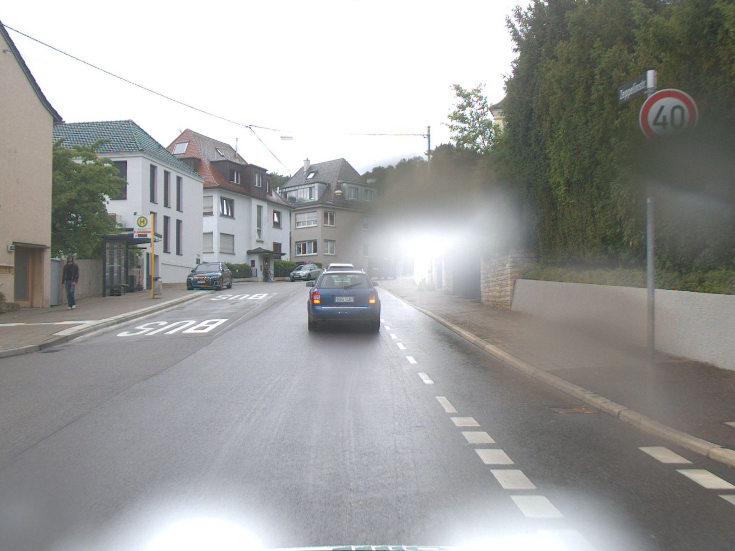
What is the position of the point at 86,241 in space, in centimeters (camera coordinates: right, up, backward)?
(-1261, 146, -3302)

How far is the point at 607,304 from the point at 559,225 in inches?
178

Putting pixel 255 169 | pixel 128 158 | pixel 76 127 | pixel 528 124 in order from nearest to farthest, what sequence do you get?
1. pixel 528 124
2. pixel 128 158
3. pixel 76 127
4. pixel 255 169

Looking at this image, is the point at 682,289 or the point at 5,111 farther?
the point at 5,111

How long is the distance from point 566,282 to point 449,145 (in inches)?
422

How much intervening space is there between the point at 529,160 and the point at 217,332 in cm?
935

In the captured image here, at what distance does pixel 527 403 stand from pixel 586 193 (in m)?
9.00

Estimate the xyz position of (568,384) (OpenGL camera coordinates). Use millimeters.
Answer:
(2591, -1343, -9637)

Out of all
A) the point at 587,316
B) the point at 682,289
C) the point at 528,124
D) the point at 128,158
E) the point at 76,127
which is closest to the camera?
the point at 682,289

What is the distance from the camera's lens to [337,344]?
14668 millimetres

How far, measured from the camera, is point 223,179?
2571 inches

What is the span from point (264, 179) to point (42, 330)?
5399 cm

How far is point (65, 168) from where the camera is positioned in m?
33.5

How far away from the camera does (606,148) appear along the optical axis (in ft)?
49.5

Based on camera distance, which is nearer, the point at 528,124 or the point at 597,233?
the point at 597,233

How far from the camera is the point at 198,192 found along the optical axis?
54614 mm

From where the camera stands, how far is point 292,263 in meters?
73.6

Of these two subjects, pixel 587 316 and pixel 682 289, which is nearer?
pixel 682 289

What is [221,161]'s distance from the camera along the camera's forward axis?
6609 centimetres

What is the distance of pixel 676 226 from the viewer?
12863 mm

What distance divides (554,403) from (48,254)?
2354 cm

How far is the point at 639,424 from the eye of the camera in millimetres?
7625

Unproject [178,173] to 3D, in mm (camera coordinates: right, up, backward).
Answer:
(-13054, 6724, -51000)
